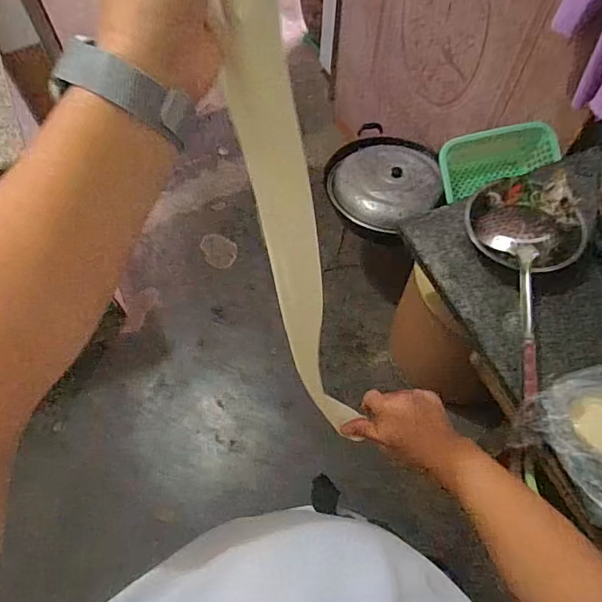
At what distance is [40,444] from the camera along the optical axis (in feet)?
4.385

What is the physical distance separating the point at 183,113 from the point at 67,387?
1.416 m

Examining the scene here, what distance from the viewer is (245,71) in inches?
12.34

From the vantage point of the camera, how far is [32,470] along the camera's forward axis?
130.1cm

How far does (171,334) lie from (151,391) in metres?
0.209

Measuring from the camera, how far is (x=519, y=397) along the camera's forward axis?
2.573ft

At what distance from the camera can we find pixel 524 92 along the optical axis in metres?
1.154

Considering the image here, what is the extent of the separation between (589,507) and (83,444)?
1264 mm

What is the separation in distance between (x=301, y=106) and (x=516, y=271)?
196.2cm

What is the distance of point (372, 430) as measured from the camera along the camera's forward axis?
57.8 centimetres

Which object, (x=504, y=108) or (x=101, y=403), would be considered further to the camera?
(x=101, y=403)

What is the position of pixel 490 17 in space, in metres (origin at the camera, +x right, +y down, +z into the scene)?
(0.400, -0.603, 1.138)

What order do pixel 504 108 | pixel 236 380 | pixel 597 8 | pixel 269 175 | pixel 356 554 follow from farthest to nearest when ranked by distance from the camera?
pixel 236 380 → pixel 504 108 → pixel 597 8 → pixel 269 175 → pixel 356 554

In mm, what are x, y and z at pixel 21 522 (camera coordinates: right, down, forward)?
(-757, 602, 1226)

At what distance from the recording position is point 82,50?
0.821ft

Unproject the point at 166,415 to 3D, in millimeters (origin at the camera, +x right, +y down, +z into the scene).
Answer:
(-424, 364, 1465)

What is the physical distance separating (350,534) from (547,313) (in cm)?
60.2

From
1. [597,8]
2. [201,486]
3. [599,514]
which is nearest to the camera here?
[599,514]

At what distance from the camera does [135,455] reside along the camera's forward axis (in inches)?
55.09

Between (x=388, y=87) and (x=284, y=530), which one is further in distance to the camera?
(x=388, y=87)

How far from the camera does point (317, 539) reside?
0.371m

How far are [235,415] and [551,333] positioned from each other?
0.928m

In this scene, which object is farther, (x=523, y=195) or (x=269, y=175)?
(x=523, y=195)
